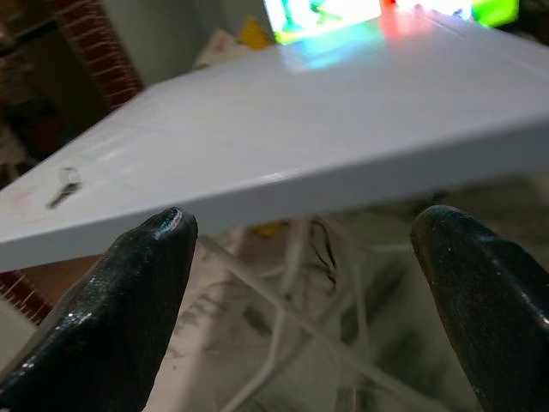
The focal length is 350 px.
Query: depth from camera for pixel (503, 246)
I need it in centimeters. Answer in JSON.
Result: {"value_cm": 7.1}
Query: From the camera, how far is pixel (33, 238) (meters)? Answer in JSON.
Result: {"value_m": 0.397}
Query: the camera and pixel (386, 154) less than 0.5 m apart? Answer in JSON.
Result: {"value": true}
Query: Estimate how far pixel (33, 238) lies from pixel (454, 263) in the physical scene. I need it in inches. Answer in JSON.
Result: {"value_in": 17.7}
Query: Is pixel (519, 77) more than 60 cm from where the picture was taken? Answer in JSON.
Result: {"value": false}
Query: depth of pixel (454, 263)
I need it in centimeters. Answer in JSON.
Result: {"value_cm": 8.1}
